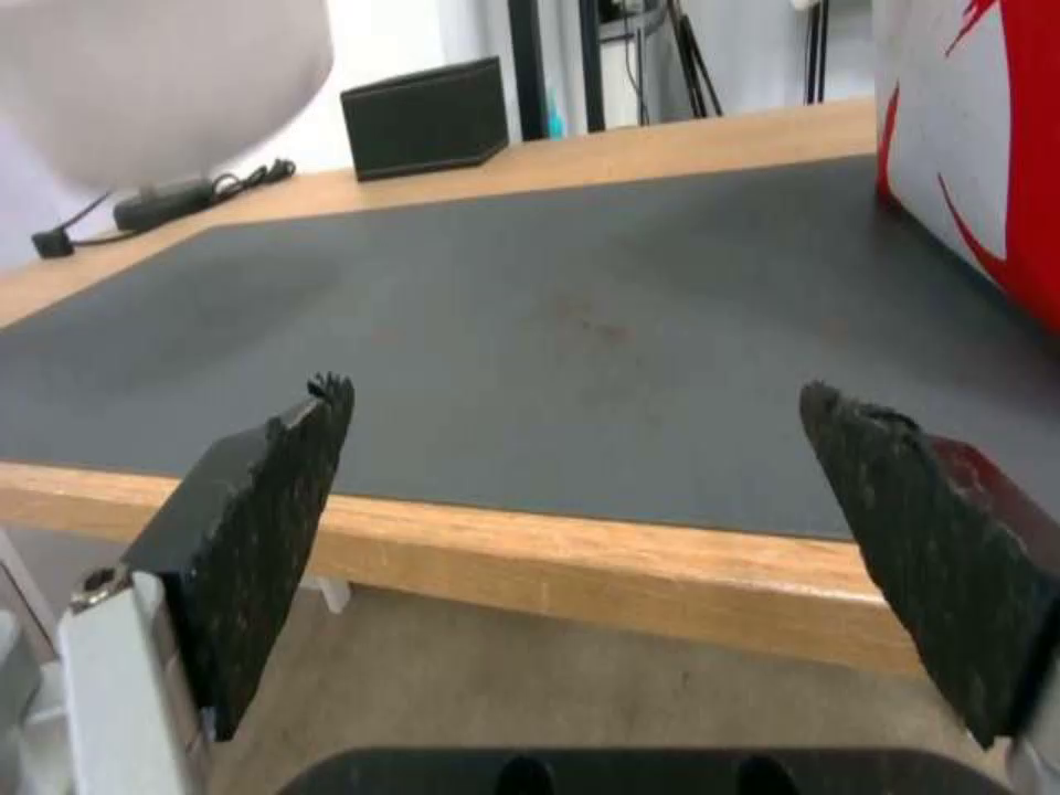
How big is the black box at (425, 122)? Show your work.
True size ≈ 22.4 cm
Edge pixels: (350, 139), (503, 106)
Size in the image = √((503 - 350)² + (139 - 106)²) = 157 px
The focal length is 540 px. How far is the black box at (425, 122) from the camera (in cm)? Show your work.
Distance = focal length × true size / size in the image = 540 × 22.4 / 157 = 77.0 cm
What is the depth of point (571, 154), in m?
0.697
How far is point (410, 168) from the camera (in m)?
0.772
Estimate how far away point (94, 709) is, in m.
0.061
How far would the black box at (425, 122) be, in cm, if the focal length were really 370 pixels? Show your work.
Distance = focal length × true size / size in the image = 370 × 22.4 / 157 = 52.8 cm
